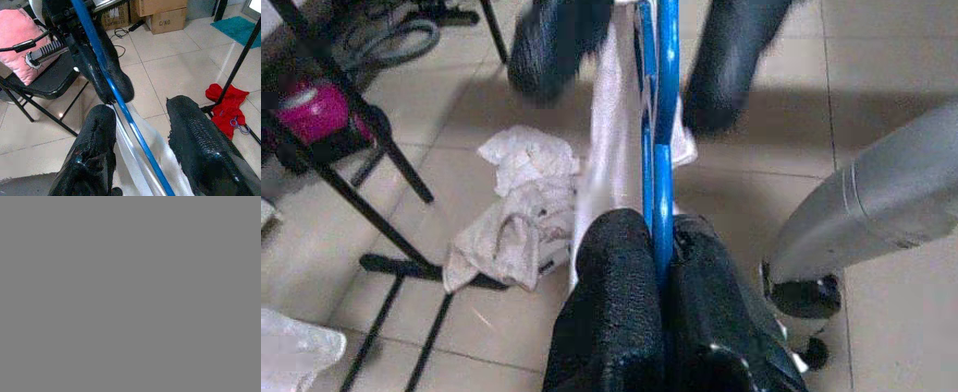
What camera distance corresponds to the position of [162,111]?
1013 mm

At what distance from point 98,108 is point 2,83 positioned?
0.94m

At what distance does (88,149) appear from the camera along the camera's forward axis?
0.06 metres

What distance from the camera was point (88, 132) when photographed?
0.224 feet

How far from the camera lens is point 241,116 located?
0.87 m

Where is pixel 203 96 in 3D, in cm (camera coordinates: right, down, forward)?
(45.8, 0.8, 104.3)

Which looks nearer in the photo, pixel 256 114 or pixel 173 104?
pixel 173 104

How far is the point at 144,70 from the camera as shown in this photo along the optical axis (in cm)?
126.0

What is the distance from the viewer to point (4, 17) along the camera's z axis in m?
0.72

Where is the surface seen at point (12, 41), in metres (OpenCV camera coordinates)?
(-0.540, -0.248, 0.743)

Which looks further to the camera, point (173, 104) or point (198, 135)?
point (173, 104)

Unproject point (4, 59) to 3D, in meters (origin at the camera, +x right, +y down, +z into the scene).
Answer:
(-0.582, -0.166, 0.749)

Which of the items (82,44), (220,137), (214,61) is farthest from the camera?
(214,61)

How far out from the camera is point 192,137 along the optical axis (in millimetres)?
65

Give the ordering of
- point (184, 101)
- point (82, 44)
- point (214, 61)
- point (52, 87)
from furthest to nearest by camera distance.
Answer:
point (214, 61) > point (52, 87) > point (82, 44) > point (184, 101)

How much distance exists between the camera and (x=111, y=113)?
0.09 meters

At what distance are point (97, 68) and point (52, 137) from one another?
103.7 centimetres

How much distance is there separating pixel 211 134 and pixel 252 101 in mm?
1140

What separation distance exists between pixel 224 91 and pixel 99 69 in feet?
2.76

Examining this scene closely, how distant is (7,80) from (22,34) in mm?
260

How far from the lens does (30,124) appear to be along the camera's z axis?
111.0 cm
